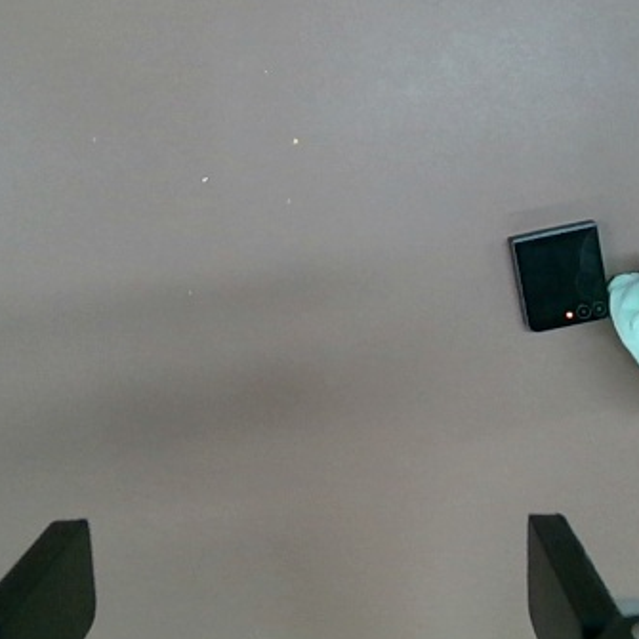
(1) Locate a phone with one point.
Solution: 559,275
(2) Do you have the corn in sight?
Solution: no
